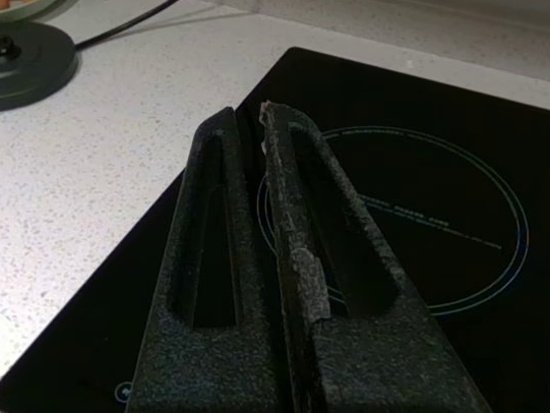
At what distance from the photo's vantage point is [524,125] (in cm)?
56.4

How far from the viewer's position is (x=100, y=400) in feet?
1.227

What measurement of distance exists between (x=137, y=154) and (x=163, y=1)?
0.842 ft

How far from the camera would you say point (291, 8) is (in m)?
0.682

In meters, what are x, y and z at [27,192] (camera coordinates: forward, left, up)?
(0.494, 0.193, 0.010)

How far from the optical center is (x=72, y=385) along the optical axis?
380 millimetres

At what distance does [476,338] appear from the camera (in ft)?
1.364

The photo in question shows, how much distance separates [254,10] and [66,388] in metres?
0.460

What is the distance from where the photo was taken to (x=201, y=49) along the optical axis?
0.646 m

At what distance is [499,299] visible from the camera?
0.437 m

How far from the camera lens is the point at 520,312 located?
43.2 centimetres

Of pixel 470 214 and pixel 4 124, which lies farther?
pixel 4 124

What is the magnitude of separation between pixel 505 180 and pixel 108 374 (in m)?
0.323

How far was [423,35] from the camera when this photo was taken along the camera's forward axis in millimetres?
640

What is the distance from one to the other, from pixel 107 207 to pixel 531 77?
1.305 ft

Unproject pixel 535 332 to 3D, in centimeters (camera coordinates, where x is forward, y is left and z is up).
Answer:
(42.3, -15.5, -7.5)

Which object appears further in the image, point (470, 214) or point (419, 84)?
point (419, 84)

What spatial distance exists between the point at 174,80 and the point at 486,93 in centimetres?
28.2

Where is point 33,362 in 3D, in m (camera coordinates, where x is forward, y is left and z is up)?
(0.389, 0.146, -0.093)

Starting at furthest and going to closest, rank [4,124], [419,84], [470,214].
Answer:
[419,84] → [4,124] → [470,214]

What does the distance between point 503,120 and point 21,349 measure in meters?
0.417

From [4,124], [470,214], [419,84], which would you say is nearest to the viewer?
[470,214]
